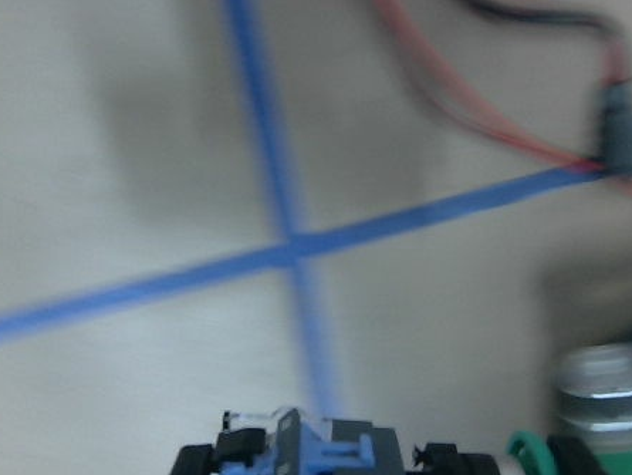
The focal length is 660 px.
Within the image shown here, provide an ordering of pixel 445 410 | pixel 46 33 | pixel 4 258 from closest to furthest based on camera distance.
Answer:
pixel 46 33, pixel 4 258, pixel 445 410

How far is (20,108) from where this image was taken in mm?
240

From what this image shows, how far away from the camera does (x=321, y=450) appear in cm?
13.2

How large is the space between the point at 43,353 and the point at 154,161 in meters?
0.094

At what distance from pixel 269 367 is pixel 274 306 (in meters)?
0.029

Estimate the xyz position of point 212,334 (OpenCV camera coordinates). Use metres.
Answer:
(-0.044, 0.041, 0.279)

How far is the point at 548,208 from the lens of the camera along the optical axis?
27.8 cm

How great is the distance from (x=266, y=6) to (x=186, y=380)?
157 millimetres

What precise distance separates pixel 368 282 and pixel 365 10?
0.358 feet

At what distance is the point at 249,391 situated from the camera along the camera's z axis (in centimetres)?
29.0

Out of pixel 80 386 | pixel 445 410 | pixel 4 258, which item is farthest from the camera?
pixel 445 410

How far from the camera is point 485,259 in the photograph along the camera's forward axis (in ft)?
0.926

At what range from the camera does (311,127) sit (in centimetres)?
25.5

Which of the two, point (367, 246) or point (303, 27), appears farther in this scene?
point (367, 246)

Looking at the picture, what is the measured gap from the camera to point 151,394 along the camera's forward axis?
285mm

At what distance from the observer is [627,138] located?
27.2cm

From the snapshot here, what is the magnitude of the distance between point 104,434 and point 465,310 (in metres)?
0.166

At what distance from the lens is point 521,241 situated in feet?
0.924

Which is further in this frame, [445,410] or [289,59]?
[445,410]

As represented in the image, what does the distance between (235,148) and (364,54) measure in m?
0.061

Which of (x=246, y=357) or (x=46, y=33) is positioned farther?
(x=246, y=357)

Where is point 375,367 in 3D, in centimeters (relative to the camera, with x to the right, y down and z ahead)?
(2.7, 5.8, 29.3)

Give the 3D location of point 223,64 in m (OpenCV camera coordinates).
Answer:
(-0.034, -0.064, 0.243)
